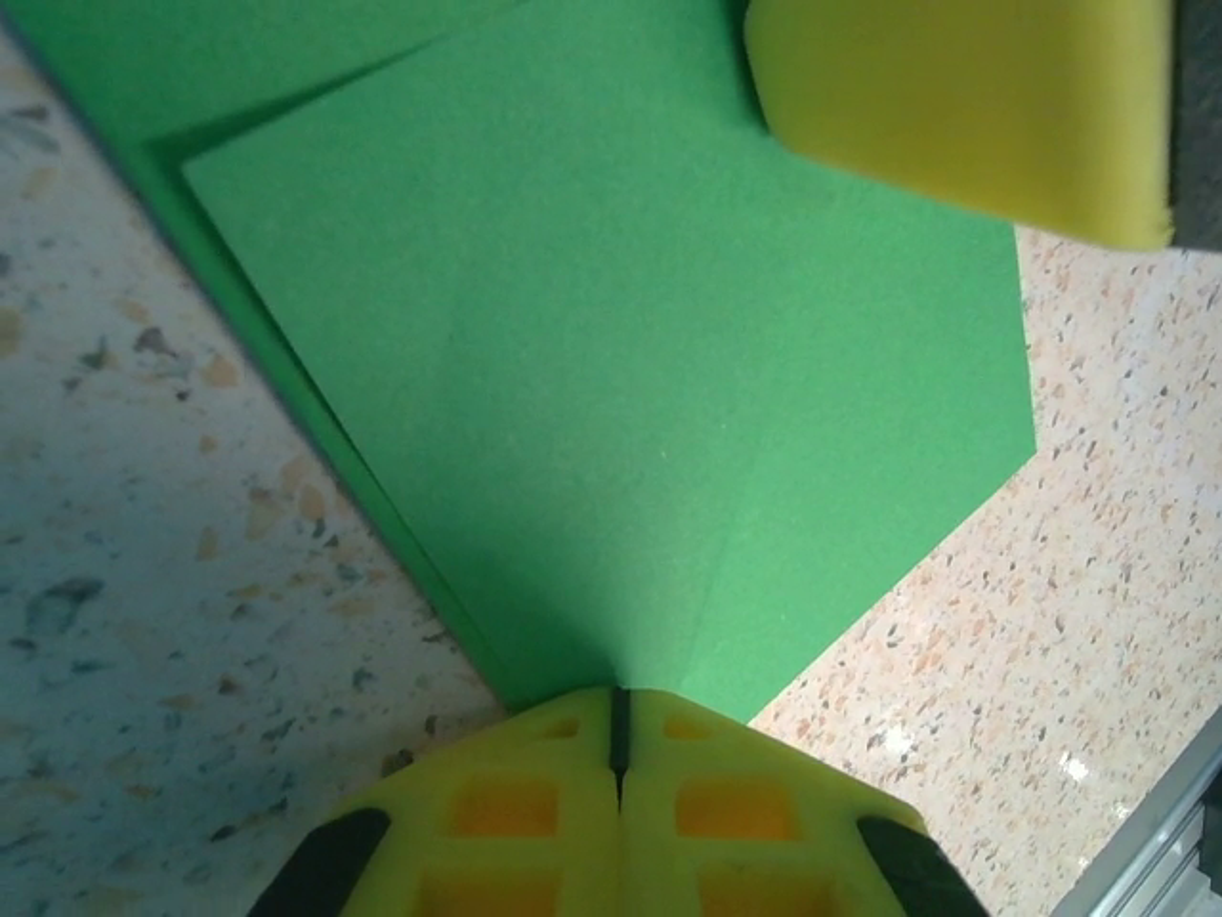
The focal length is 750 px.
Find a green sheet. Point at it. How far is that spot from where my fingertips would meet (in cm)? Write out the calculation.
Where the fingertips would meet: pixel (620, 730), depth ≈ 9.3 cm
Green sheet: pixel (659, 383), depth ≈ 8.2 cm
Forward = object depth - fingertip depth = 8.2 - 9.3 = -1.1 cm
Right of the fingertips ≈ 0.4 cm
Down from the fingertips ≈ -4.2 cm
Distance = √(forward² + right² + down²) = √((-1.1)² + 0.4² + (-4.2)²) = 4.4 cm
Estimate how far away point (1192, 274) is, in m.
0.143
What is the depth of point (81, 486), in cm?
5.8
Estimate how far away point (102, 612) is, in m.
0.061
